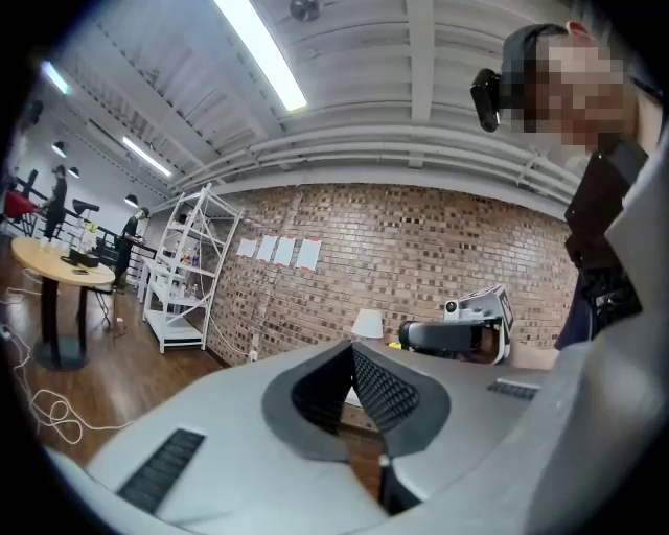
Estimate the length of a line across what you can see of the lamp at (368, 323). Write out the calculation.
Real size ≈ 19.5 cm
Edges: (354, 322), (383, 325)
Size in pixels = √((383 - 354)² + (325 - 322)²) = 29 px
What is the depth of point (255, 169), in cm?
224.5
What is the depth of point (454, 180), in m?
1.362
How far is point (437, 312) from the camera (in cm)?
108.3
